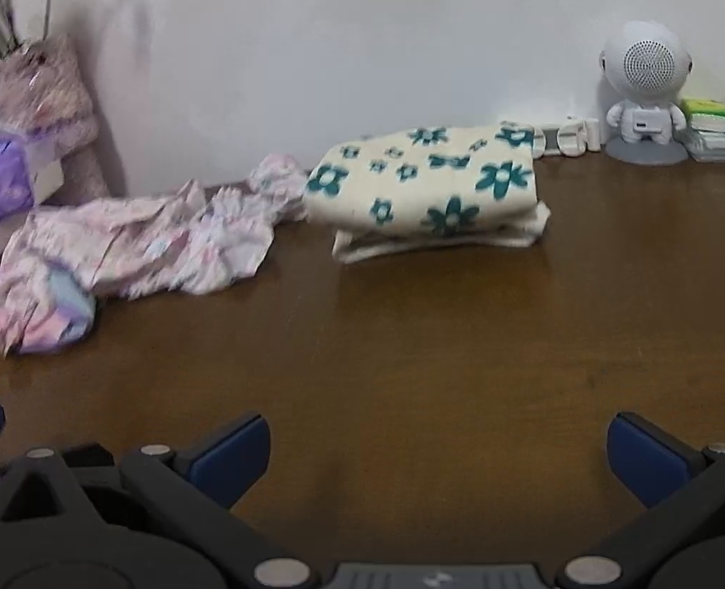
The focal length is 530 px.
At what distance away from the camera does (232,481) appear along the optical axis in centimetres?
11.3

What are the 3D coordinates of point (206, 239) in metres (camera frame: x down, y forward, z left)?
(-0.041, 0.395, 0.121)

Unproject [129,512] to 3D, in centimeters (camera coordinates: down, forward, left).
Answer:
(3.7, 7.9, 4.1)

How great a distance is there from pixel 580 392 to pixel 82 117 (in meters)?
0.63

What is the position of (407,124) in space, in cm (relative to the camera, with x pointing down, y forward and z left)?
(-18.2, 54.8, -4.5)

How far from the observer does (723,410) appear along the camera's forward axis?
0.18 meters

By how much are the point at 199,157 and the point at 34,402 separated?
1.334ft

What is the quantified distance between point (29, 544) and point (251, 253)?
0.33 m

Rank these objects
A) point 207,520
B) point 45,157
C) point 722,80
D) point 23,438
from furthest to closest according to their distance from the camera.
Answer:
point 45,157, point 722,80, point 23,438, point 207,520

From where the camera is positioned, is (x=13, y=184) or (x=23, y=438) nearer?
(x=23, y=438)

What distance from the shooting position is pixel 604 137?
47.7 centimetres

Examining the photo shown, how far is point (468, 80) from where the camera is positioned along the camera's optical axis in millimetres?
506

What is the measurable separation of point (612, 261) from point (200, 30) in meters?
0.51

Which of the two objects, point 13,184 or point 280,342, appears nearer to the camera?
point 280,342

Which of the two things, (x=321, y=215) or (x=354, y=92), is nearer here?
(x=321, y=215)

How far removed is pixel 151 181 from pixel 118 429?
19.02 inches

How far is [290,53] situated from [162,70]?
173mm

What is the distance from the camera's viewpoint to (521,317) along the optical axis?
27.2 centimetres

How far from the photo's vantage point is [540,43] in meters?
0.47

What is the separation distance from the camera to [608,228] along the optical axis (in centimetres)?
33.6

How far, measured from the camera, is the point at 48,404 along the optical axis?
0.959 feet

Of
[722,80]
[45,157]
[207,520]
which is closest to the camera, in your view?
[207,520]

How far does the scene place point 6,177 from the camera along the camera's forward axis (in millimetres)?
445
